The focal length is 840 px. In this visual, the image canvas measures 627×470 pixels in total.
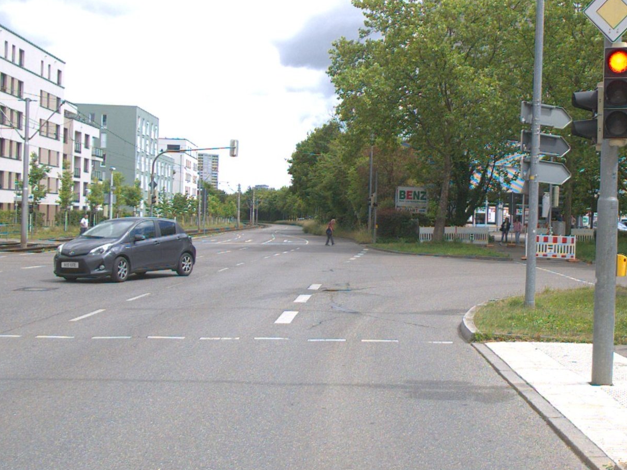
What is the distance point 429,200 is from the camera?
54.9 meters

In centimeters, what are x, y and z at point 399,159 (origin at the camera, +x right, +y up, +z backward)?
(527, 438, -5100)

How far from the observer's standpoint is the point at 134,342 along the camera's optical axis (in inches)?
418

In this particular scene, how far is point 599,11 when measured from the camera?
25.1ft

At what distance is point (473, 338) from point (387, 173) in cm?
4881

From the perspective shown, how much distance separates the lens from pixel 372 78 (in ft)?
138

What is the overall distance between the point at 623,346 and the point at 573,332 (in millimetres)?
786

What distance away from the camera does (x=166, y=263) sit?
71.3 ft

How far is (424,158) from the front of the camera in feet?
161

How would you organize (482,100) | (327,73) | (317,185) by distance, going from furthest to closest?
(317,185) > (327,73) > (482,100)

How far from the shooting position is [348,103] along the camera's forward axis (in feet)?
138

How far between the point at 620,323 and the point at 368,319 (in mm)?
3809

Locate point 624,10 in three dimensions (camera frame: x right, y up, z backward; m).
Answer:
(2.89, 2.00, -7.60)

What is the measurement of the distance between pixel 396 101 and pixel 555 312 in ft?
105

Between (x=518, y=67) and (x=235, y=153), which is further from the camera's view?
(x=235, y=153)

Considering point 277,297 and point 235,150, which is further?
point 235,150

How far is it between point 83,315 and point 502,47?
108 ft

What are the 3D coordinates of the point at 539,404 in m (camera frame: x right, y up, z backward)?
(1.90, -1.37, -6.94)

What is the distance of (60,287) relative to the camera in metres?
18.9

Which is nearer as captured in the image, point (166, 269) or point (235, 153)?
point (166, 269)

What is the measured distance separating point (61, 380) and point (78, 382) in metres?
0.22

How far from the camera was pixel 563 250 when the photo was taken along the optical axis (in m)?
40.5

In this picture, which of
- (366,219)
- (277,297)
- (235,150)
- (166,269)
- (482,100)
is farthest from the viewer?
(366,219)
